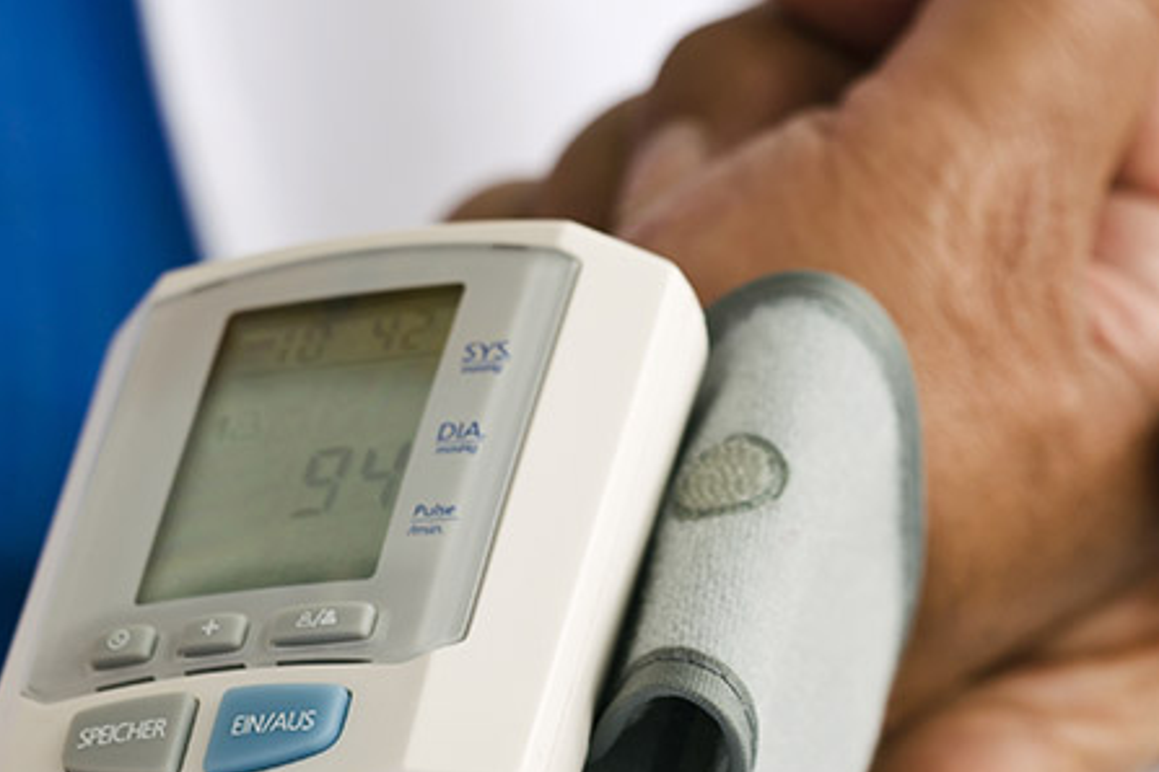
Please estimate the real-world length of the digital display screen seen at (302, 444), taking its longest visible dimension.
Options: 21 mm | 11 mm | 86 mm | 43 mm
43 mm
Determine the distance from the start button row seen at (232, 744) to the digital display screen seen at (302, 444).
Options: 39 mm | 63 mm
39 mm
